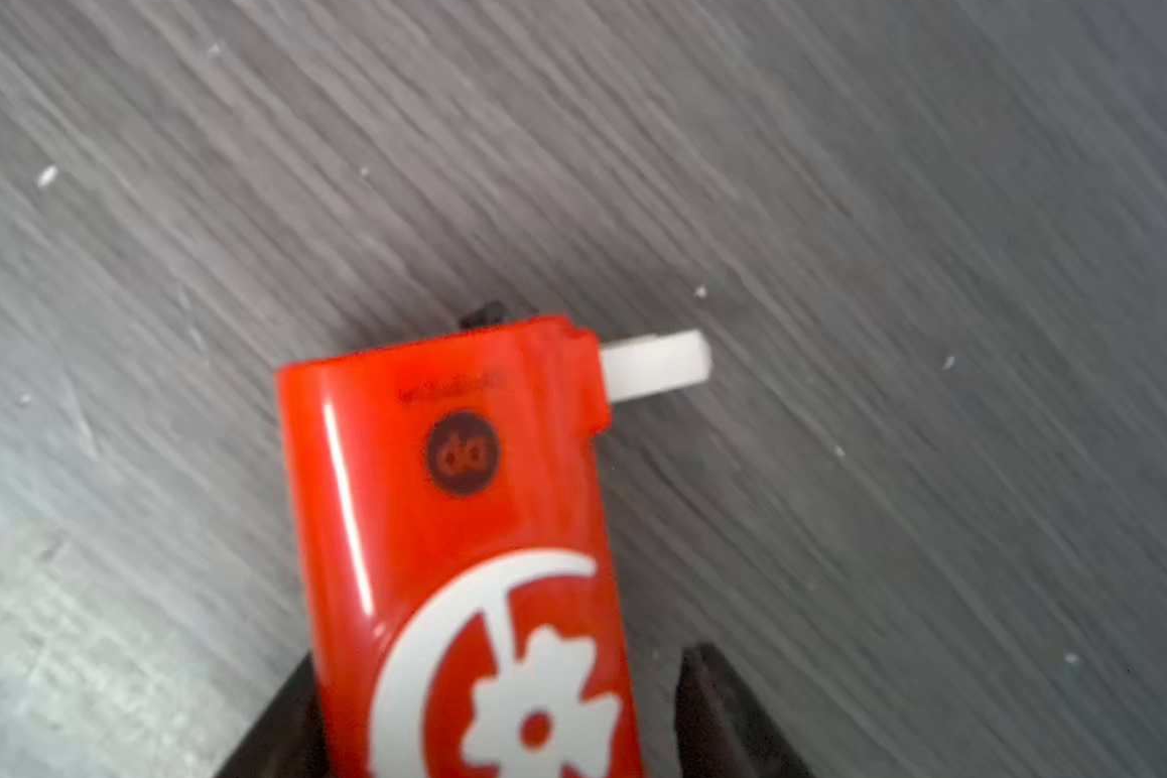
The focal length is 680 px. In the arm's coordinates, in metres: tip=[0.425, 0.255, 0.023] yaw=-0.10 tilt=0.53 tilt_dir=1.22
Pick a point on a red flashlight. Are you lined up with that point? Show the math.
Red flashlight: pixel (432, 676)
Going straight down, the gripper lands at: (532, 675)
Gap right in the picture ≈ -0.015 m
Gap up in the picture ≈ 0.016 m
Picture right, in the arm's axes = (cos(yaw), sin(yaw)) = (cos(-0.10), sin(-0.10)) = (0.995, -0.100)
Picture up, in the arm's axes = (-sin(yaw), cos(yaw)) = (0.100, 0.995)
Move = gap right * picture right + gap up * picture up = -0.015 * (0.995, -0.100) + 0.016 * (0.100, 0.995) = (-0.013, 0.017) m
Goal = tip + move = (0.425, 0.255) + (-0.013, 0.017) = (0.412, 0.272) m
Length of the move = sqrt((-0.013)^2 + 0.017^2) = 0.021 m
Lined up (within 0.02 m)? 0.021 >= 0.02, so no
